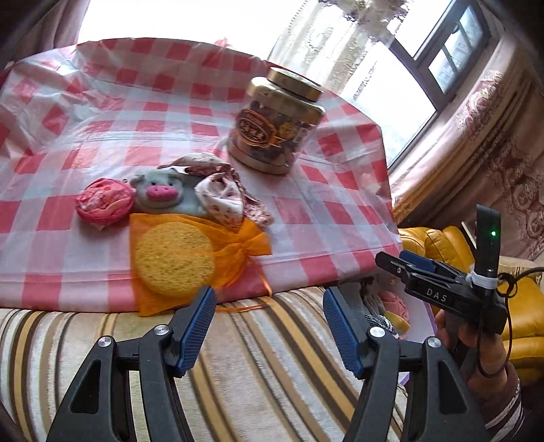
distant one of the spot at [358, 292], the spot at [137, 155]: the spot at [358, 292]
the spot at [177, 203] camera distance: 22.0 centimeters
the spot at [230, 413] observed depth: 9.1 centimeters
